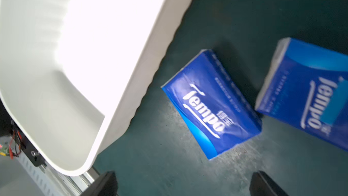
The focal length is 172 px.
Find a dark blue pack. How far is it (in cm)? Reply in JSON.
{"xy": [211, 105], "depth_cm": 14.4}
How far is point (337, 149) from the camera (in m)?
0.14
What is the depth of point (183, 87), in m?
0.15
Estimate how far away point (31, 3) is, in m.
0.19
